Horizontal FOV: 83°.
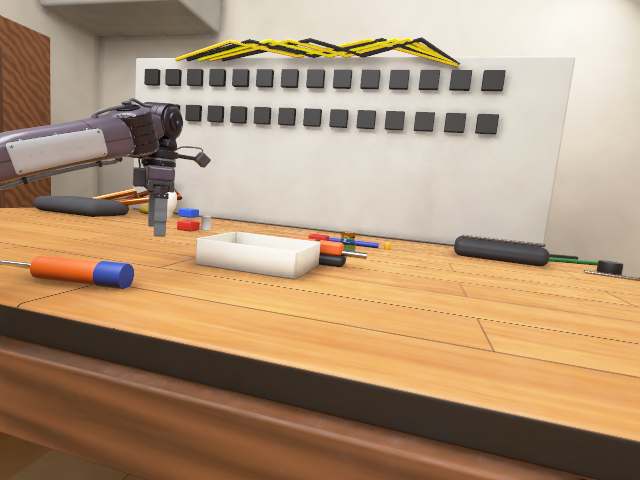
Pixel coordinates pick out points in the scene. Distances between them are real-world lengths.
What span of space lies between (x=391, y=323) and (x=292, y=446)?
0.214 meters

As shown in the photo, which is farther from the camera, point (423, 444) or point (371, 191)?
point (371, 191)

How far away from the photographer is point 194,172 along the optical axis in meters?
1.762

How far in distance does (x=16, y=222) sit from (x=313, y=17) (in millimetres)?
1991

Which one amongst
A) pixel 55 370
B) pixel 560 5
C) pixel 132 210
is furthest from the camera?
pixel 560 5

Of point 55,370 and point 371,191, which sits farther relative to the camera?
point 371,191

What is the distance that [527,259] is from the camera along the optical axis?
1.135 metres

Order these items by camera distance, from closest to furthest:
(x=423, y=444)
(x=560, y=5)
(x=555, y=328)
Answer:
(x=423, y=444) < (x=555, y=328) < (x=560, y=5)

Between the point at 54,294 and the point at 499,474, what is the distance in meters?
0.558

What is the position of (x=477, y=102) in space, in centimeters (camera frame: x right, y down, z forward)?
(61.1, -53.3, 141.5)

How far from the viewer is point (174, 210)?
1.737 m

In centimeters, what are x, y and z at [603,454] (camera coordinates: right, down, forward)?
(23.0, 17.4, 29.6)

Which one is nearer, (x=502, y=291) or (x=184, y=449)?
(x=184, y=449)

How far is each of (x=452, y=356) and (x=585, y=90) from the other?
7.250 ft

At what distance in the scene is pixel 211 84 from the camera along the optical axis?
5.482ft

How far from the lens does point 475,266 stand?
1038mm

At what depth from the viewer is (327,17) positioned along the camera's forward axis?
7.421 feet

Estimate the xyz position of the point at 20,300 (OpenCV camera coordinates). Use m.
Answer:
(-0.379, 0.077, 0.462)

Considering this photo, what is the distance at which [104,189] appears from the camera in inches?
111.15

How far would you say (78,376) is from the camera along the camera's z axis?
40.6 centimetres

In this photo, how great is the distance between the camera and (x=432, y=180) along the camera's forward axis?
4.878 feet

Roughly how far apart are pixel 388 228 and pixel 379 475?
1.275m

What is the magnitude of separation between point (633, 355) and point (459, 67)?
126.7cm
